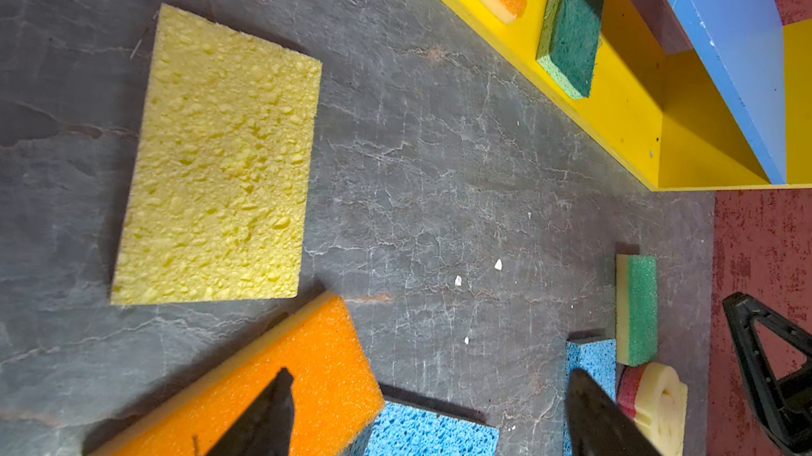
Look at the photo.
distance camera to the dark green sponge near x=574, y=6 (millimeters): 378
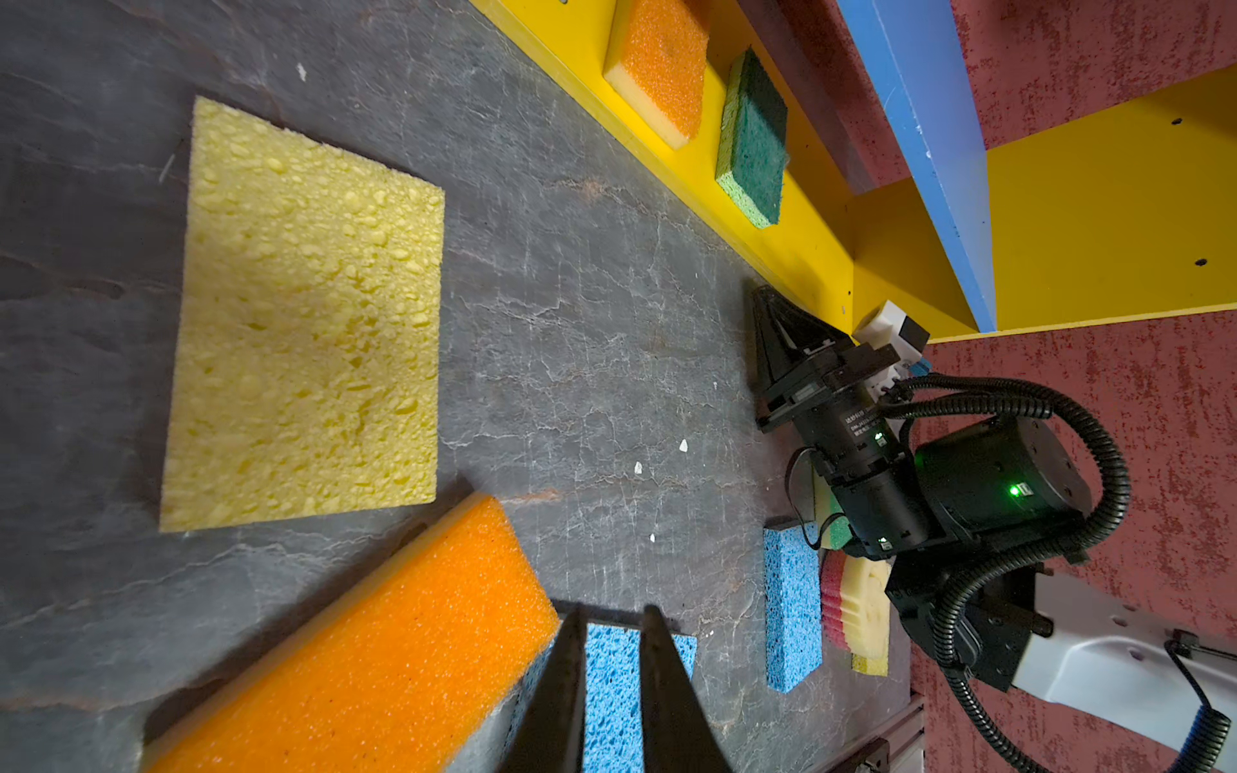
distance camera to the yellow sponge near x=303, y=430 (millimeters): 142
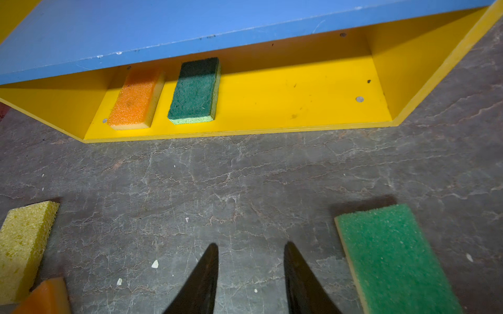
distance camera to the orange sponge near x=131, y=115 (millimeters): 285
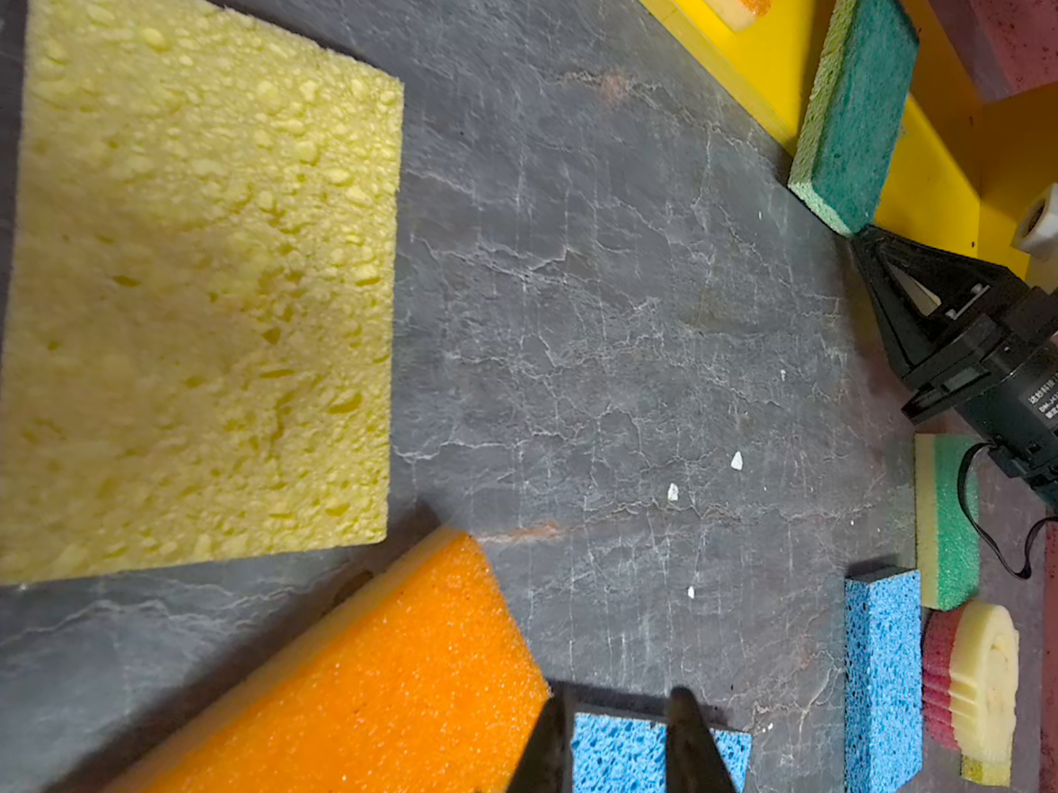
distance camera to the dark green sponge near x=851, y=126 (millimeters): 329
